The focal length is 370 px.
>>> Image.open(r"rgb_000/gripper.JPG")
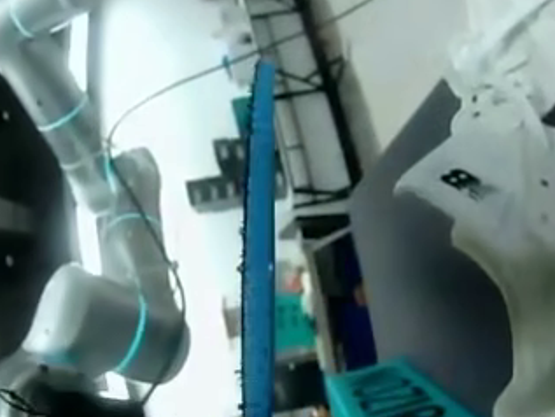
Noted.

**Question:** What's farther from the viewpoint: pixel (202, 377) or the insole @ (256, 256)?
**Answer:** pixel (202, 377)

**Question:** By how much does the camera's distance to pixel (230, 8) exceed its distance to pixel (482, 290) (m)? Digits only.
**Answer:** 2.93

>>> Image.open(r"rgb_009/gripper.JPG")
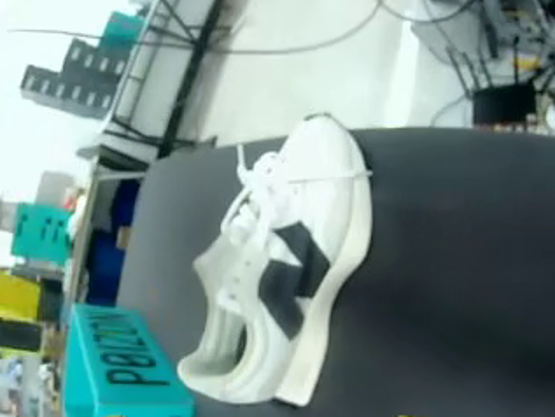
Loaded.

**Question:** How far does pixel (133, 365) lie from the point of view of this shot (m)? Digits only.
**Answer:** 0.55

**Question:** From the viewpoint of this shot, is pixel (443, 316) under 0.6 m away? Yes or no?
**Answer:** yes

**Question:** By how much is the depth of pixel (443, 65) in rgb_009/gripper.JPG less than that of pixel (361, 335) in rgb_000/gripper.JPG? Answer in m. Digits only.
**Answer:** 1.46

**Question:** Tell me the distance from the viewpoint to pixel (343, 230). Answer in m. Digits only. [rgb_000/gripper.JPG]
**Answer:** 2.67

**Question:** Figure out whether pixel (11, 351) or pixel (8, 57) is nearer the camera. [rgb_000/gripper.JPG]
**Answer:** pixel (8, 57)

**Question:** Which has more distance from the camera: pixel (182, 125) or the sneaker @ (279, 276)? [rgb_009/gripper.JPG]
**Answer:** pixel (182, 125)

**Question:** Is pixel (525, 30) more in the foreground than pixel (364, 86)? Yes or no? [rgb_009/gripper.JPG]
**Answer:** yes

